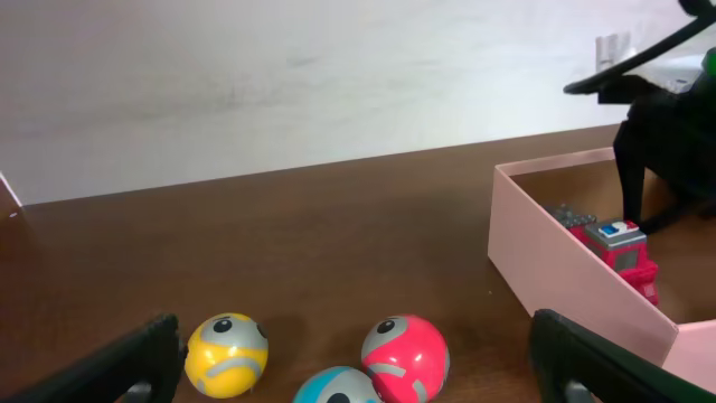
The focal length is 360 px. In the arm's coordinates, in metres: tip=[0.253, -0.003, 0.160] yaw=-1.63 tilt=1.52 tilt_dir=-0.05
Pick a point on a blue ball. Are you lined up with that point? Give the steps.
Blue ball: pixel (339, 385)
Going straight down, the gripper lands: below the picture
Gap right in the picture ≈ -0.023 m
Gap up in the picture ≈ 0.061 m
Picture right, in the arm's axes = (cos(yaw), sin(yaw)) = (cos(-1.63), sin(-1.63)) = (-0.059, -0.998)
Picture up, in the arm's axes = (-sin(yaw), cos(yaw)) = (0.998, -0.059)
Move = gap right × picture right + gap up × picture up = -0.023 × (-0.059, -0.998) + 0.061 × (0.998, -0.059) = (0.062, 0.019) m
Target = tip + move = (0.253, -0.003) + (0.062, 0.019) = (0.315, 0.016) m
Distance to move = √(0.062² + 0.019²) = 0.065 m
Lined up (within 0.02 m)? 0.065 ≥ 0.02, so no
